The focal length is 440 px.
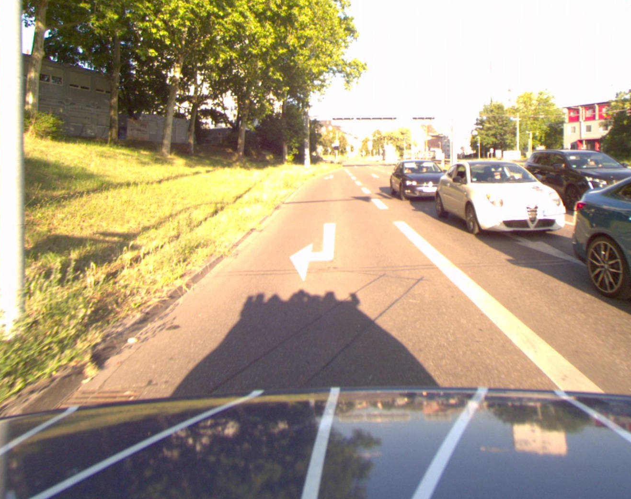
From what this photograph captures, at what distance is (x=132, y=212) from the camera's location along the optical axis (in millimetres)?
10707

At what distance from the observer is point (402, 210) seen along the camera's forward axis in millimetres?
13427

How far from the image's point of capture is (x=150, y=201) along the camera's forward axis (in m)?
12.4

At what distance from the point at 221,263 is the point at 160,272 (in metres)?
1.34

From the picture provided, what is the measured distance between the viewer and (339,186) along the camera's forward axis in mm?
24960

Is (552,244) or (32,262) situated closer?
(32,262)

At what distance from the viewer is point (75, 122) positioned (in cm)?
3381

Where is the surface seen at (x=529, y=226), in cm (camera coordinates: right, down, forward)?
(385, -43, 767)

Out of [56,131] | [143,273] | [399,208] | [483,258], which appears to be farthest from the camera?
[56,131]

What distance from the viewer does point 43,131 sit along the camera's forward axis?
1663cm

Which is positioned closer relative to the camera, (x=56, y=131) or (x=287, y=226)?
(x=287, y=226)

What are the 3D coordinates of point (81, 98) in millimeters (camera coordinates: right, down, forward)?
(-18515, -12027, 33970)

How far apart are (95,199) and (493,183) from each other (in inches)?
379

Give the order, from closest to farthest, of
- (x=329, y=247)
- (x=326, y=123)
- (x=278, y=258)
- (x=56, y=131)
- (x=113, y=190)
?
1. (x=278, y=258)
2. (x=329, y=247)
3. (x=113, y=190)
4. (x=56, y=131)
5. (x=326, y=123)

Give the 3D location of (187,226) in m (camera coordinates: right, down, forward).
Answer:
(-2.64, -0.52, 9.24)

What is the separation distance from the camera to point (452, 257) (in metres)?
7.23

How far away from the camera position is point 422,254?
759cm

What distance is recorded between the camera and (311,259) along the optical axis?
24.6 feet

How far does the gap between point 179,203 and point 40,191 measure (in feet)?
13.1

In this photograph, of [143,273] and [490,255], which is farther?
[490,255]

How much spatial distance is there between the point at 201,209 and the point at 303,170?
28.3 meters

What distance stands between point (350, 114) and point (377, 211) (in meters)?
34.8

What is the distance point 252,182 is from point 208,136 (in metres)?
28.6
